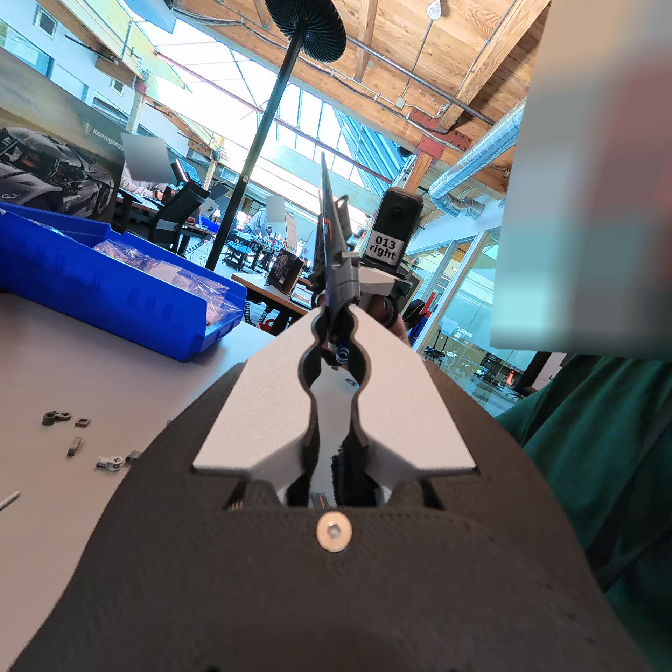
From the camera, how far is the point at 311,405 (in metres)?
0.078

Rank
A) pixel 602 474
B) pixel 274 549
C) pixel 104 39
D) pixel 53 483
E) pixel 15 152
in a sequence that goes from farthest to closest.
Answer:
pixel 104 39 > pixel 15 152 > pixel 602 474 > pixel 53 483 > pixel 274 549

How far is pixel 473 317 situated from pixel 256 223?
3856mm

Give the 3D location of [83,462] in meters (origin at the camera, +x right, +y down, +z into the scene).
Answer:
(-0.191, 0.096, 0.214)

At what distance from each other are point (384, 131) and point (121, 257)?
169.12 inches

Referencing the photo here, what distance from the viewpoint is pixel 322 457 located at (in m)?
0.354

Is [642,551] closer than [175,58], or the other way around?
[642,551]

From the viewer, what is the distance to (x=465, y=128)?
11.964ft

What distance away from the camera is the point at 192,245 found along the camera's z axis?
13.954ft

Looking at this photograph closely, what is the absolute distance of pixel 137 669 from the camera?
3.6 cm

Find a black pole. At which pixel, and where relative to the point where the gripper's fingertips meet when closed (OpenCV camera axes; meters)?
(254,152), offset (-0.403, -0.891, 1.242)

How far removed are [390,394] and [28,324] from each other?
1.473 feet

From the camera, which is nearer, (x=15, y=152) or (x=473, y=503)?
(x=473, y=503)

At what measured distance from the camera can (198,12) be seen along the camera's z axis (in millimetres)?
3447

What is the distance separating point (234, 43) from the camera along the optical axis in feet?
11.631

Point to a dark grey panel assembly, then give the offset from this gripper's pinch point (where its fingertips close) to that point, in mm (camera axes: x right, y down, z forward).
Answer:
(333, 236), offset (-2, -31, -19)

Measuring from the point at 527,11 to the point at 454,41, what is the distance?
0.989 meters

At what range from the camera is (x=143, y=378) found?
334 mm

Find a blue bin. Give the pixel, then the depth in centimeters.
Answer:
(91,276), 36.0 centimeters

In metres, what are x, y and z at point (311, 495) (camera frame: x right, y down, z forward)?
(-0.025, 0.163, 0.289)
